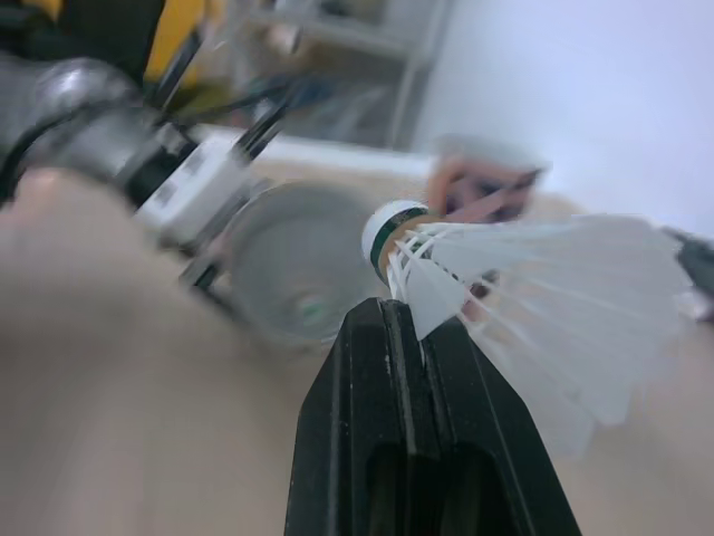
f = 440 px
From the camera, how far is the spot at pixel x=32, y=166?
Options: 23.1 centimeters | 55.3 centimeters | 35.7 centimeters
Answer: 23.1 centimeters
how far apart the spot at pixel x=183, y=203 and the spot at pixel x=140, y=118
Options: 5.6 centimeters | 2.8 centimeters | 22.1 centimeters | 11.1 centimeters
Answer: 5.6 centimeters
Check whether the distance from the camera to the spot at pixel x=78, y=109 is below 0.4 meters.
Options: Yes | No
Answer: Yes
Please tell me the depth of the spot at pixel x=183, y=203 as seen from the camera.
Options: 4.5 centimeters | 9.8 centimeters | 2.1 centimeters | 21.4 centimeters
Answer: 21.4 centimeters
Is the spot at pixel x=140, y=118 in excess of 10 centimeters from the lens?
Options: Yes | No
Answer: Yes
